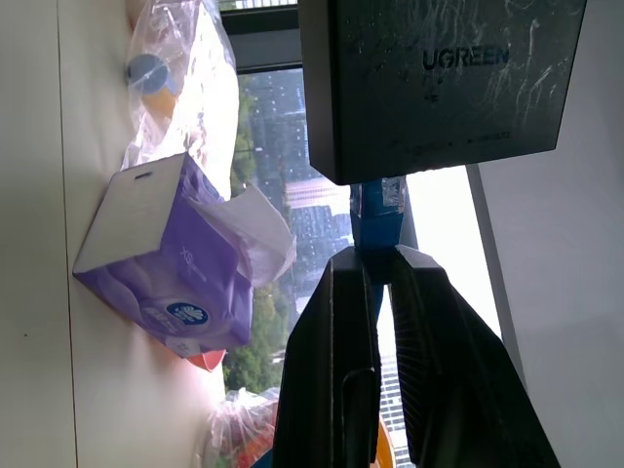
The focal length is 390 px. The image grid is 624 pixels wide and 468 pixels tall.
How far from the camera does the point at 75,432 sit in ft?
0.661

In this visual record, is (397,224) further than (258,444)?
No

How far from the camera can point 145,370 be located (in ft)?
0.991

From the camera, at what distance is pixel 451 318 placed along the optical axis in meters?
0.067

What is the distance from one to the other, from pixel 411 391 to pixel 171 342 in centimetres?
27.2

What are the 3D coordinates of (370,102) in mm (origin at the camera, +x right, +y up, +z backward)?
(11, 22, -65)

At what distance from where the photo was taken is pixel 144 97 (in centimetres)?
33.5

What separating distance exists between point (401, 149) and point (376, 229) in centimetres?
2.2

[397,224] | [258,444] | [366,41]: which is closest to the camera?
[366,41]

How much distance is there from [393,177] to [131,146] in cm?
30.1

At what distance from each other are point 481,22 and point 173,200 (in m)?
0.211

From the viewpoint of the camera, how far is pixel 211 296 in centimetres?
26.1

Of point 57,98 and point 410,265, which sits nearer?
point 410,265

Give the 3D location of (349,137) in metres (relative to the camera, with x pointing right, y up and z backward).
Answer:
(0.007, 0.017, -0.067)

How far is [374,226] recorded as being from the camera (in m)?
0.086

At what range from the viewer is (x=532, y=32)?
66mm

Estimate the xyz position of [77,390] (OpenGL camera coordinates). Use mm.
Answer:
(-126, -86, -209)

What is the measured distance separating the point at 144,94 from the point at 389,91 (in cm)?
32.5

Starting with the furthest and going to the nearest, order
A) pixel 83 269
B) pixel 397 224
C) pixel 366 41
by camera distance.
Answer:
pixel 83 269 → pixel 397 224 → pixel 366 41

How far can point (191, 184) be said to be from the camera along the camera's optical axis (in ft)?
0.859

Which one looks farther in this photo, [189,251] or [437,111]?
[189,251]

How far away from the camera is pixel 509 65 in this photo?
6.8 centimetres
